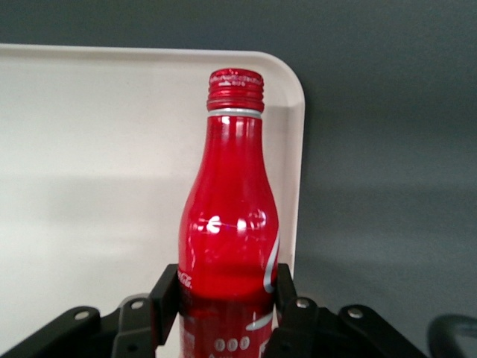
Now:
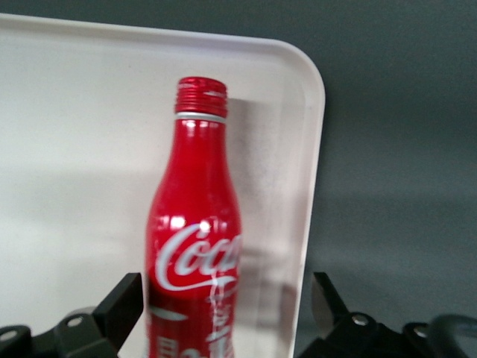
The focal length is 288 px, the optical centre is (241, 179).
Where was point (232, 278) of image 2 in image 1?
moved
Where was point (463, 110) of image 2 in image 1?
[436, 104]
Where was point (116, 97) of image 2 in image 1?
[117, 111]
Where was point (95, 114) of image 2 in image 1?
[100, 128]
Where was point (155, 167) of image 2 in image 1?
[155, 172]
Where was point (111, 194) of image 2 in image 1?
[117, 199]
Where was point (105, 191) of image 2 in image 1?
[112, 196]
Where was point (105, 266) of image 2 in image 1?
[115, 264]
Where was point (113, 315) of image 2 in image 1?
on the gripper
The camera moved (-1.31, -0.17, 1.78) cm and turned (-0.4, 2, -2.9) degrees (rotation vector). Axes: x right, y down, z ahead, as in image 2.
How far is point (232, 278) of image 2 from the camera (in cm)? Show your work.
Same point in image 1: it moved, so can't triangulate
Depth ≈ 14.6 cm
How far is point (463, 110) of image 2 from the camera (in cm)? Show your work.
Same point in image 1: (436, 104)
Lens distortion: small
Corrected for the turn = (436, 104) rotated by (0.4, -2, 2.9) degrees = (425, 113)
Disparity in x = 425 - 463 = -38 px
Pixels from centre = 425 - 241 = 184 px
Depth = (focal length × move right - pixels from centre × move ahead) / disparity = (288 × (-1.31) - 184 × 1.78) / (-38) = (-377.28 - 327.52) / (-38) = -704.8 / (-38) = 18.5 cm
